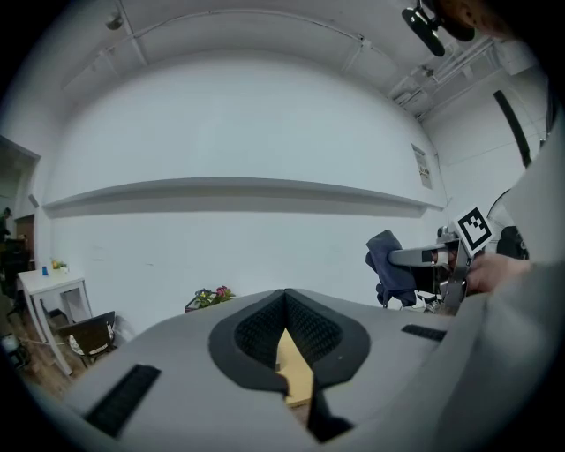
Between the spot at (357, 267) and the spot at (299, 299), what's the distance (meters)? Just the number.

1.067

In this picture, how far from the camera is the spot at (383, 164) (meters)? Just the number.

0.898

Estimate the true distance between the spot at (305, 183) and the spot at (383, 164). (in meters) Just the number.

0.761

